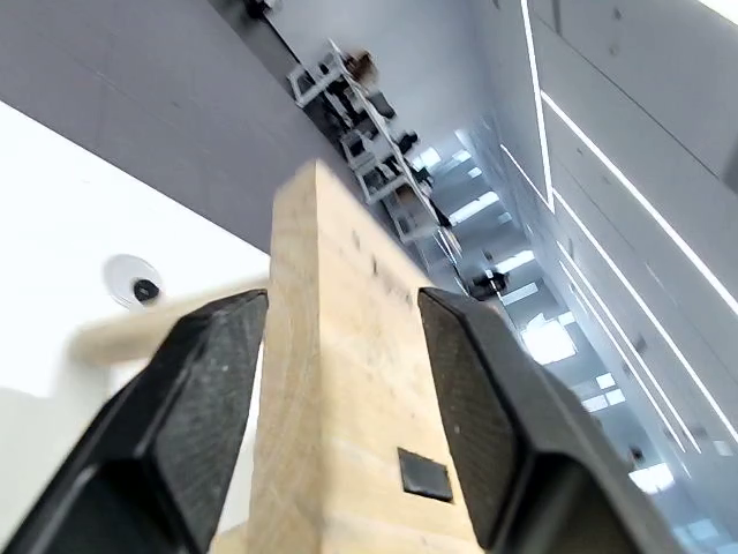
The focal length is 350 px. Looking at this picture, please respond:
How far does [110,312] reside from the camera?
28.7cm

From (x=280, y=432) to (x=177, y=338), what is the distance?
4.6 centimetres

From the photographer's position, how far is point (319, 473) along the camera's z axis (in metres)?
0.087

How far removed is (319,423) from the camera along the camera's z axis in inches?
3.80

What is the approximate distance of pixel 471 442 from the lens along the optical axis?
0.063 m

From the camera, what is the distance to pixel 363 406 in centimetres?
12.0

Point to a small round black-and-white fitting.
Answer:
(135, 284)

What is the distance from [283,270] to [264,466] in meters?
0.080

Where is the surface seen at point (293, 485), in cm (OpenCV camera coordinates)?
(-1.8, 4.9, 8.7)

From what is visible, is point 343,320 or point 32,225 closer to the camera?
point 343,320

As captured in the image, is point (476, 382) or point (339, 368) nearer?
point (476, 382)

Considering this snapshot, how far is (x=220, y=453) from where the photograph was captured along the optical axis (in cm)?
6.7

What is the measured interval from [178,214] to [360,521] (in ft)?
1.344

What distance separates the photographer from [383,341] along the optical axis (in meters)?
0.160

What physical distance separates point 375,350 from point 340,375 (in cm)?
3.5

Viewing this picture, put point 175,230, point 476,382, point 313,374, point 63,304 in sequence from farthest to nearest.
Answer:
point 175,230 → point 63,304 → point 313,374 → point 476,382

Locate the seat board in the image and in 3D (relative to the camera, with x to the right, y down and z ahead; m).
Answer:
[346,382], at (-0.006, 0.031, 0.117)

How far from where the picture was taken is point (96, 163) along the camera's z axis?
0.342 m

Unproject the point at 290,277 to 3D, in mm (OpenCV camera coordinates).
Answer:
(-31, -5, 144)
